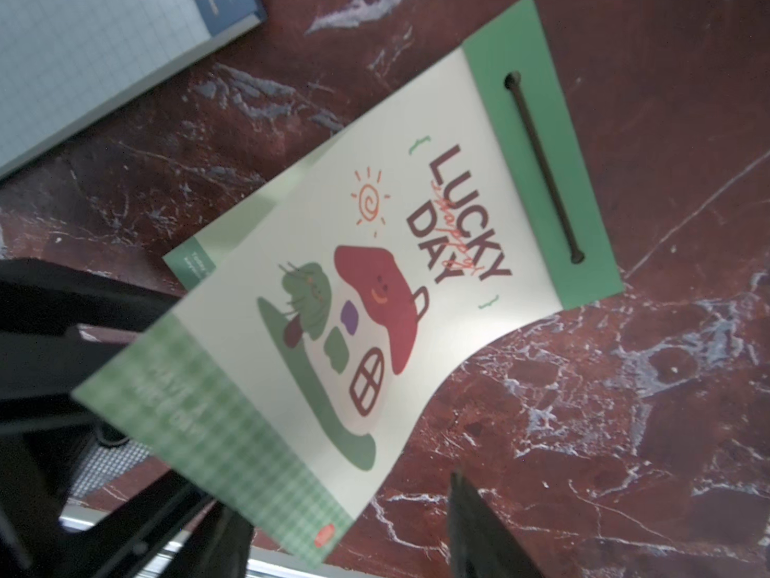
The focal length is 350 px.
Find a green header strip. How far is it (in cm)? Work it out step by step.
Position in the image: (506, 48)
Endpoints: (496, 17), (586, 303)
Span in the image = sqrt((586 - 496)^2 + (303 - 17)^2) = 300 px
Actual span ≈ 9.3 cm
Depth = focal length * actual span / span in the image = 350 * 9.3 / 300 = 10.9 cm
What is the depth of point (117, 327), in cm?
9.5
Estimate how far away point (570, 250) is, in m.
0.122
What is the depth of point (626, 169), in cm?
12.4
